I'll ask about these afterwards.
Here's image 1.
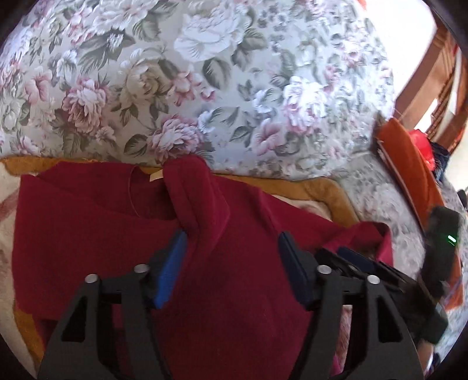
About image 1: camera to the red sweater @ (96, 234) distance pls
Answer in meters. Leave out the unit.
0.134

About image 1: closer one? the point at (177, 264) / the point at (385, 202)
point at (177, 264)

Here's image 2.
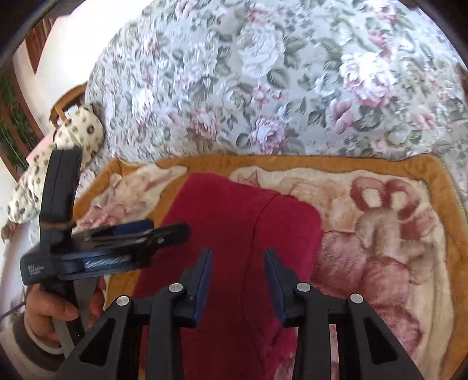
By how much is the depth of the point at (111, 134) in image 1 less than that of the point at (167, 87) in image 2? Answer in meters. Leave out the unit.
0.183

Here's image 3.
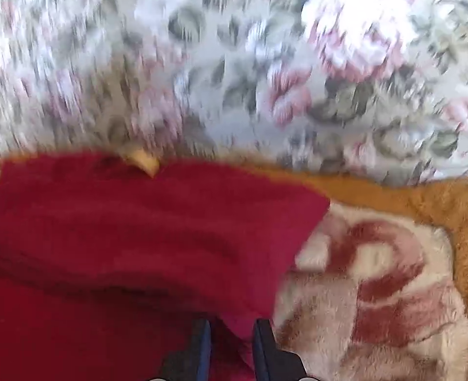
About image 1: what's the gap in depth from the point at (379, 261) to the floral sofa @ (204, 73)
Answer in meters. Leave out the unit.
0.052

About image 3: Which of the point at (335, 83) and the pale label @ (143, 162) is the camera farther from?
pale label @ (143, 162)

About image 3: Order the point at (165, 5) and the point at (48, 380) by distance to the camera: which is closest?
point at (48, 380)

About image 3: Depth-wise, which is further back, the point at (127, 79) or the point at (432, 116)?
point at (127, 79)

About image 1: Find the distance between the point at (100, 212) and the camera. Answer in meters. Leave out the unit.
0.149

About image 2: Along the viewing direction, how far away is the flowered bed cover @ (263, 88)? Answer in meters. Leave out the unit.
0.303

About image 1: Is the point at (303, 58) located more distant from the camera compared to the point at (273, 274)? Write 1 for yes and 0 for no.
1

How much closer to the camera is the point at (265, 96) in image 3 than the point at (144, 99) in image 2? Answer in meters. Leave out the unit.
0.128

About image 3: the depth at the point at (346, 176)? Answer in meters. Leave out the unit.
0.313

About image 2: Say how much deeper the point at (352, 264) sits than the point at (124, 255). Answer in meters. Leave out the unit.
0.068

